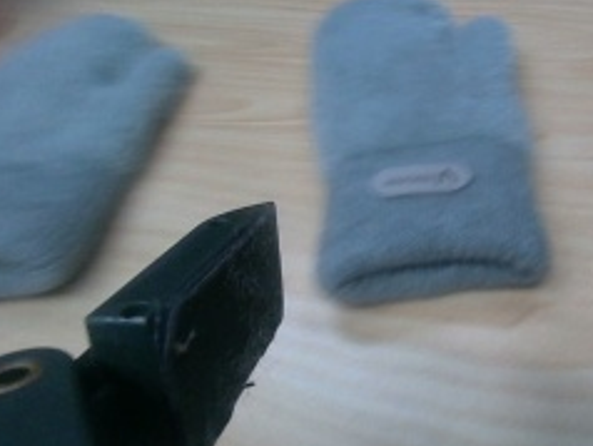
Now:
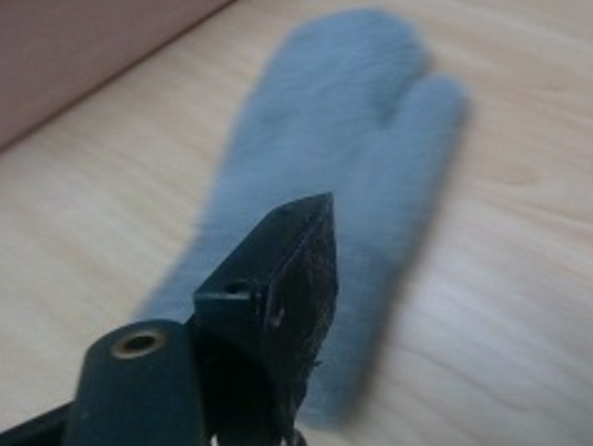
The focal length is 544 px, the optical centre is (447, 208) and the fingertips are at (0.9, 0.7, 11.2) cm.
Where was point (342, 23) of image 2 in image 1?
[71, 27]
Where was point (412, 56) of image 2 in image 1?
[136, 42]
